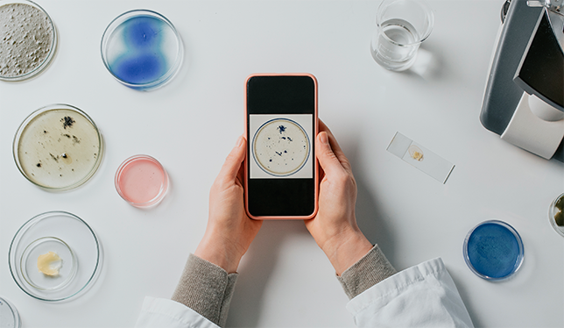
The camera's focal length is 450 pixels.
Operator: Measure the smartphone for me, longest side.
(1) 23.9cm (2) 9.1cm (3) 14.8cm
Robot: (3)
Operator: Please work out how wide the smartphone is.
(1) 2.4cm (2) 4.0cm (3) 6.9cm
Robot: (3)
Operator: Before I do anything, I need to know how wide the blue agar petri dish located at (142, 49) is.
(1) 9.3cm (2) 4.7cm
Robot: (1)
Operator: How much jaw opening does the pink liquid petri dish located at (141, 181) require?
(1) 3.0cm (2) 11.5cm (3) 5.9cm
Robot: (3)
Operator: Not the length, the width: how wide is the open petri dish located at (66, 253)?
(1) 15.6cm (2) 10.3cm
Robot: (2)
